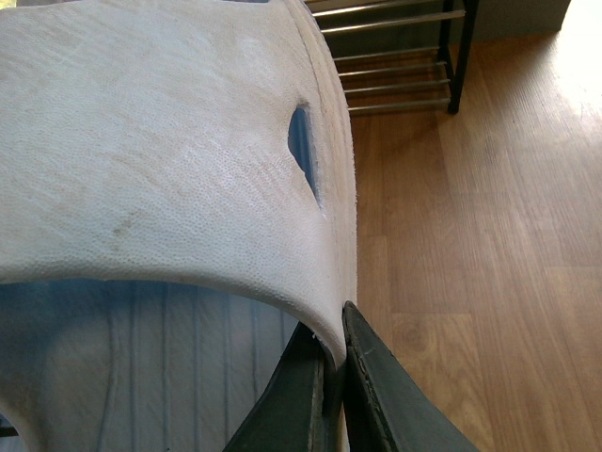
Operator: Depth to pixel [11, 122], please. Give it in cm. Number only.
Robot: 6
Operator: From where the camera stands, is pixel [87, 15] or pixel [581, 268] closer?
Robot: pixel [87, 15]
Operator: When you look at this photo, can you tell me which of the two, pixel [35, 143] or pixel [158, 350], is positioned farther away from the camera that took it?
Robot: pixel [158, 350]
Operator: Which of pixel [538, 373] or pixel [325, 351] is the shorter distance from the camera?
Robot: pixel [325, 351]
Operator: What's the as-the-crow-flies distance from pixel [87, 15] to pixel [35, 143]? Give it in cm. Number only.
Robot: 3
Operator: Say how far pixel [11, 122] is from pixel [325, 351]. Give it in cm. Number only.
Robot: 7
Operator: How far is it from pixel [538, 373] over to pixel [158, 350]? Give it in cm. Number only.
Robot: 50
